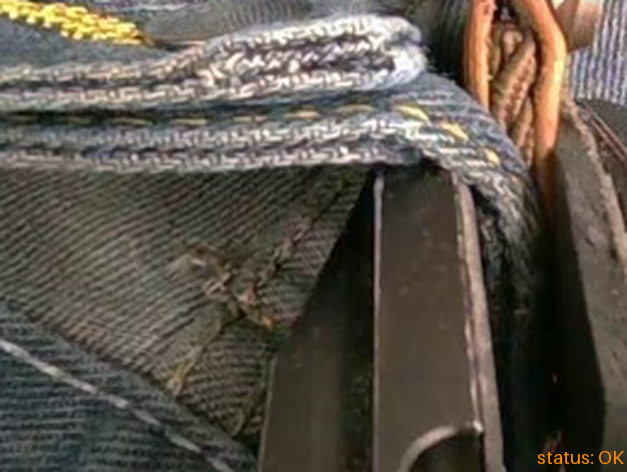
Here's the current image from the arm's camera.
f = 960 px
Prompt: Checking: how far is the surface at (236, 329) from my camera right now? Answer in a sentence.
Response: Looking through the camera, the surface at (236, 329) is about 100 millimeters away.

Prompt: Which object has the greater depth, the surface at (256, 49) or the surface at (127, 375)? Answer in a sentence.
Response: Between the surface at (256, 49) and the surface at (127, 375), the object deeper in the scene is the surface at (127, 375).

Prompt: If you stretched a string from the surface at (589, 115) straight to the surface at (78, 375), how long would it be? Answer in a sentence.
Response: The 3D distance between the surface at (589, 115) and the surface at (78, 375) comes to 56 millimeters.

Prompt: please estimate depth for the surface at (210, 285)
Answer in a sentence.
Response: The photo places the surface at (210, 285) at a depth of 101 millimeters.

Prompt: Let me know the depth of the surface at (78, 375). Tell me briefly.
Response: The scene depth at the surface at (78, 375) is 100 millimeters.

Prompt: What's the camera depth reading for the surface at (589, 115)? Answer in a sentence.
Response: As far as I can tell, the surface at (589, 115) is 82 millimeters from the camera.

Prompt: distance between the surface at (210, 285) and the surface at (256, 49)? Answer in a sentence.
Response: Taking depth into account, the surface at (210, 285) and the surface at (256, 49) are 33 millimeters apart.

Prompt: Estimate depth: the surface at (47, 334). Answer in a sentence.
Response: The surface at (47, 334) has a depth from the camera of 101 millimeters.

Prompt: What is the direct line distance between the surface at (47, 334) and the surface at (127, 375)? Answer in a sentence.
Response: The vector from the surface at (47, 334) to the surface at (127, 375) has a length of 9 millimeters.

